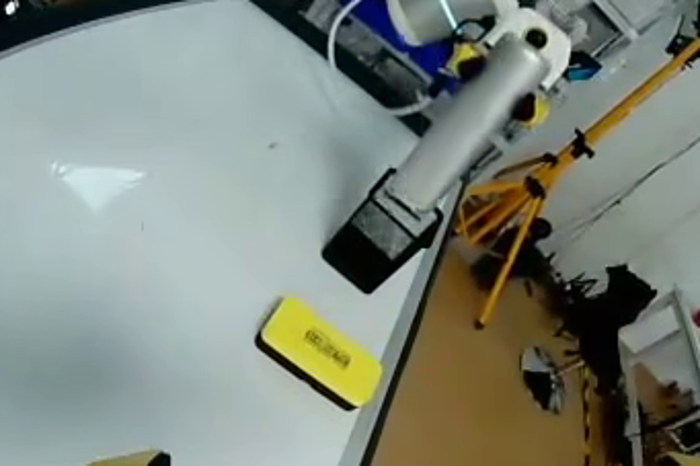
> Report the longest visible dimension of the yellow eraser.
~10.9 cm.
